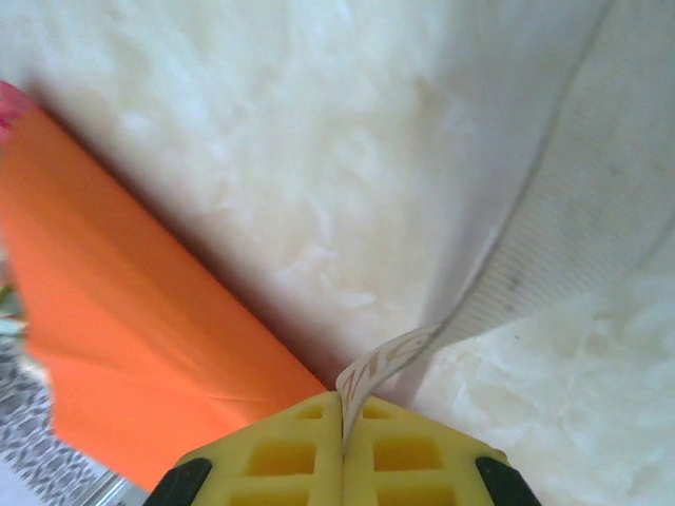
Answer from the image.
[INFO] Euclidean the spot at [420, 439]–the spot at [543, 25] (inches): 3.7
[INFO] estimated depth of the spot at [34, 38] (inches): 7.8
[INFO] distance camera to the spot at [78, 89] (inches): 7.9
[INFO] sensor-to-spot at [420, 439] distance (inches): 2.8
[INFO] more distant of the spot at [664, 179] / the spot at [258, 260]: spot at [258, 260]
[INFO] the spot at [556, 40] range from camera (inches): 3.7
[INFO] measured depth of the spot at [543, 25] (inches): 3.7
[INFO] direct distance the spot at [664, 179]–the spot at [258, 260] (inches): 6.0
